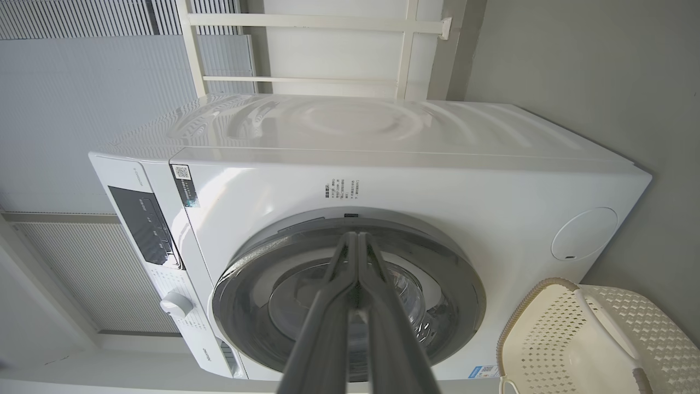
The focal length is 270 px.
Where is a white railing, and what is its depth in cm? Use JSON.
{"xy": [407, 25], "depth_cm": 89.5}
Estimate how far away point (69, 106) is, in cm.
106.0
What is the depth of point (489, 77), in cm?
78.9
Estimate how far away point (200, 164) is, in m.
0.333
